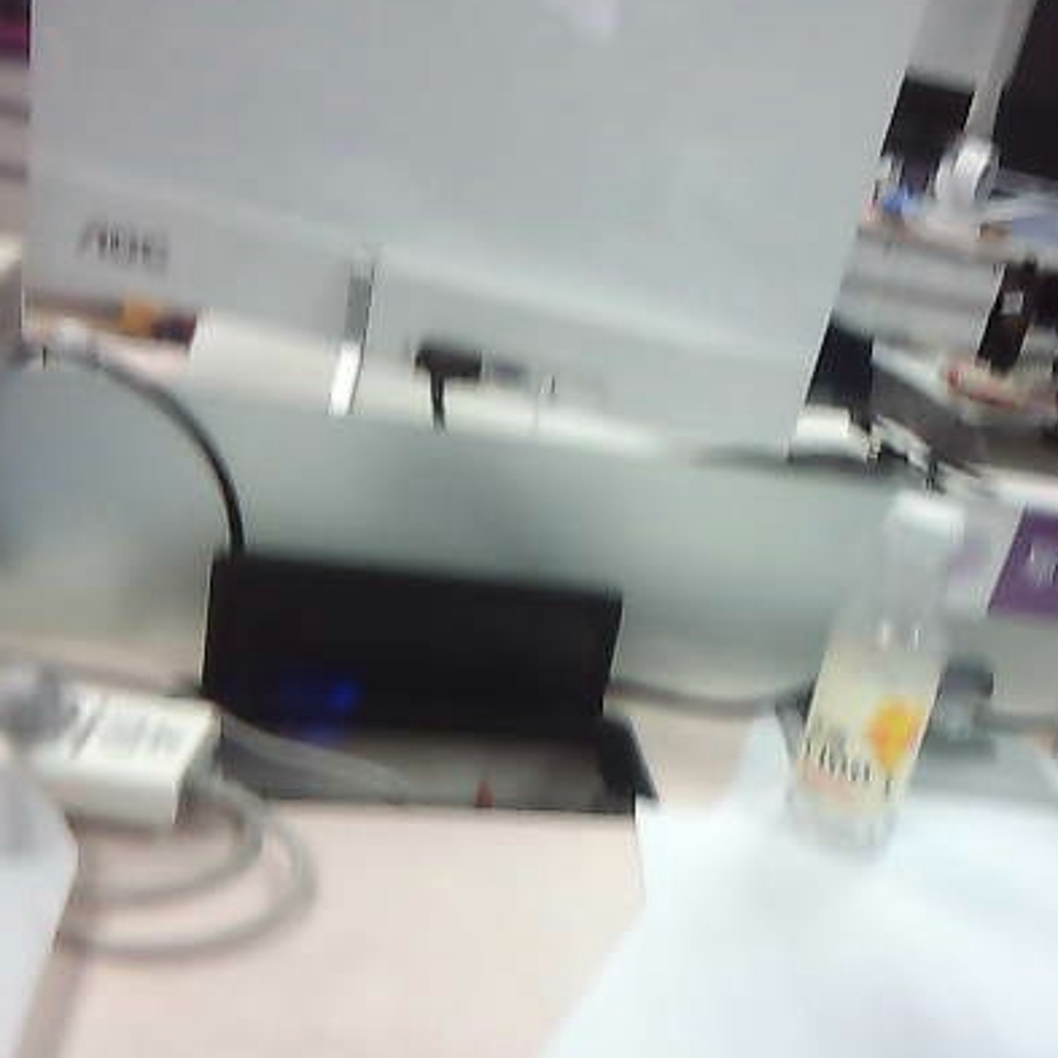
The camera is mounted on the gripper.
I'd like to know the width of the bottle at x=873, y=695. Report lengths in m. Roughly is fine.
0.06 m
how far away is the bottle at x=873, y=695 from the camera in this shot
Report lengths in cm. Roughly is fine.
65 cm
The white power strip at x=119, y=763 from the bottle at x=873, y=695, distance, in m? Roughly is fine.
0.37 m
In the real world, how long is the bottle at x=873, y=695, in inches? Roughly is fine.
8 in
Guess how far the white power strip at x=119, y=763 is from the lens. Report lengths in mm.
548 mm
